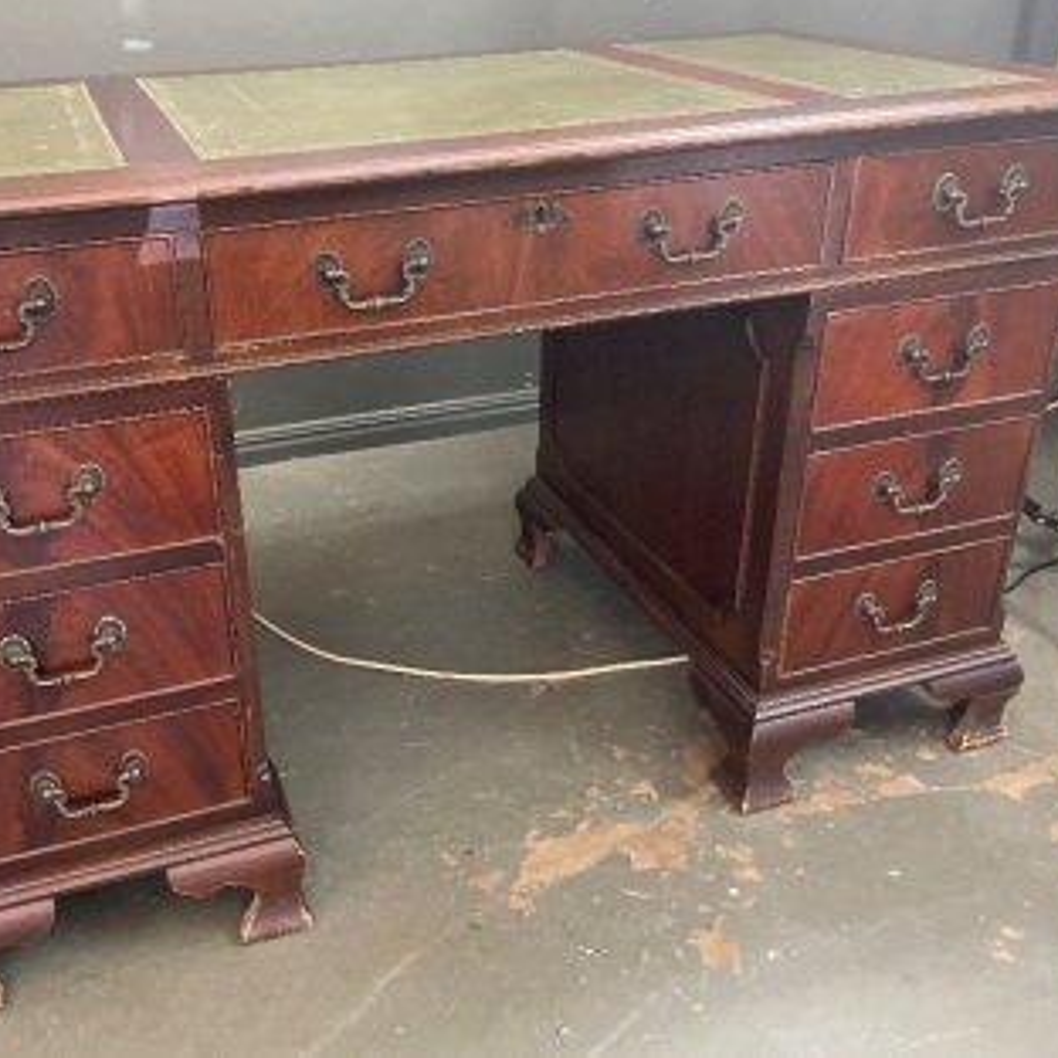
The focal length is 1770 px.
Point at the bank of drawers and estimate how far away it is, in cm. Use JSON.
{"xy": [55, 629], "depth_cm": 171.7}
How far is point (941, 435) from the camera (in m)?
1.944
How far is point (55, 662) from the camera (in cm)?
173.1
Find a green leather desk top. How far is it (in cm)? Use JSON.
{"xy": [344, 127], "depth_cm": 175.4}
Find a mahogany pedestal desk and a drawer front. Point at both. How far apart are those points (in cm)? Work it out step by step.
Mahogany pedestal desk: at (347, 222), depth ≈ 162.9 cm
Drawer front: at (510, 256), depth ≈ 168.7 cm
Difference across the image ≈ 15.5 cm
Depth difference = 168.7 - 162.9 = 5.8 cm
Straight-line distance = √(difference across the image² + depth difference²) = √(15.5² + 5.8²) = 16.5 cm
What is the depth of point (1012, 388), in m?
1.955
